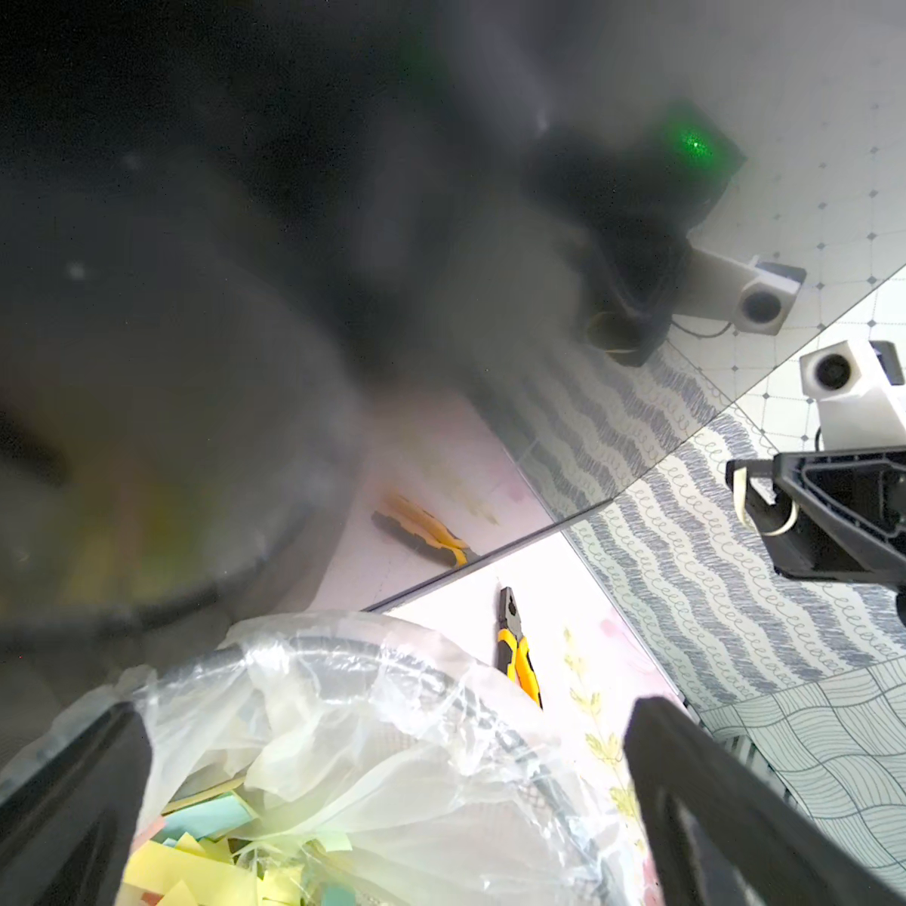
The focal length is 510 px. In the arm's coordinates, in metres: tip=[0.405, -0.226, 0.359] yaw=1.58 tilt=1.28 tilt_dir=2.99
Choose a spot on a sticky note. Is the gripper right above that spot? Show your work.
Sticky note: pixel (159, 866)
Where the gripper would land: (174, 872)
Error right in the picture: about -0.007 m
Error up in the picture: about 0.002 m
Picture right, in the arm's axes = (cos(yaw), sin(yaw)) = (cos(1.58), sin(1.58)) = (-0.009, 1.000)
Picture up, in the arm's axes = (-sin(yaw), cos(yaw)) = (-1.000, -0.009)
Move = error right * picture right + error up * picture up = -0.007 * (-0.009, 1.000) + 0.002 * (-1.000, -0.009) = (-0.002, -0.007) m
New position = tip + move = (0.405, -0.226) + (-0.002, -0.007) = (0.403, -0.233) m
Distance to move = sqrt((-0.002)^2 + (-0.007)^2) = 0.007 m
Lined up (within 0.02 m)? 0.007 < 0.02, so yes
